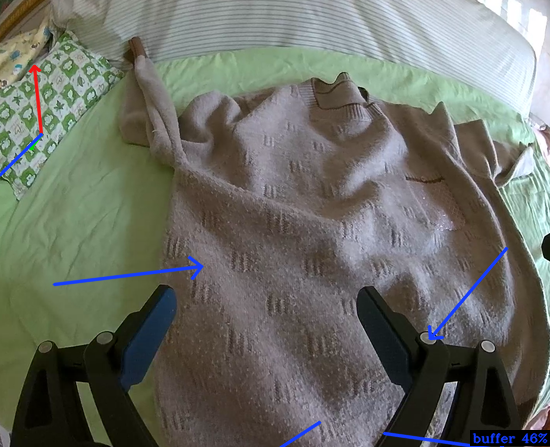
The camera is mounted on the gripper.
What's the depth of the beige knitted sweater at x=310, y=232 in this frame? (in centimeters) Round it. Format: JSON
{"estimate_cm": 22}

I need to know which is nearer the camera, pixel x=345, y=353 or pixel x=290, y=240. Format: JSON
{"estimate": "pixel x=345, y=353"}

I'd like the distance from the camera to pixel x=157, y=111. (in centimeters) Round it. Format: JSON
{"estimate_cm": 27}

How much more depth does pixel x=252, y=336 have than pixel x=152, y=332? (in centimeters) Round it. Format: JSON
{"estimate_cm": 10}

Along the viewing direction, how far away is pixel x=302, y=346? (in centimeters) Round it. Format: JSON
{"estimate_cm": 18}

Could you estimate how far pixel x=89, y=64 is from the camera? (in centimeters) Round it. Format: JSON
{"estimate_cm": 32}

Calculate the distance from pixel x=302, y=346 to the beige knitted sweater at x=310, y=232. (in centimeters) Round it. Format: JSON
{"estimate_cm": 10}

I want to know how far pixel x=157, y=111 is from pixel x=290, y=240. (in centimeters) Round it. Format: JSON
{"estimate_cm": 24}

